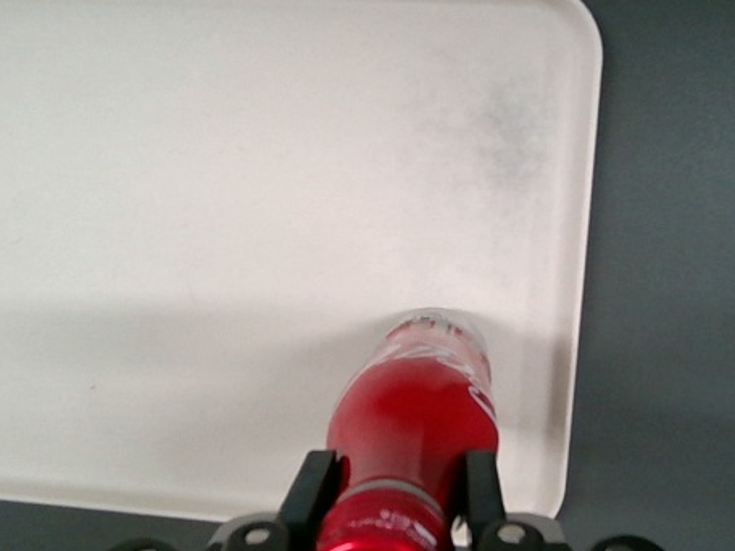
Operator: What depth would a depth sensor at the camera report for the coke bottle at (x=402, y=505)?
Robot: roughly 11.6 cm
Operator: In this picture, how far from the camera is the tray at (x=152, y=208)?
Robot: roughly 31.5 cm
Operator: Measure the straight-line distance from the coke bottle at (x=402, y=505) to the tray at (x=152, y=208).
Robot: roughly 24.0 cm
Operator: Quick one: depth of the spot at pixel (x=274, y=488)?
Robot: roughly 32.1 cm
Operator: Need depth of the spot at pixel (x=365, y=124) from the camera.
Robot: roughly 29.4 cm
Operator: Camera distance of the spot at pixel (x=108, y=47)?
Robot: roughly 31.0 cm
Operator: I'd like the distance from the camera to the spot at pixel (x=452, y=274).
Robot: roughly 29.5 cm
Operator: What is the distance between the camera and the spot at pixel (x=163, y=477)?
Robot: roughly 33.0 cm
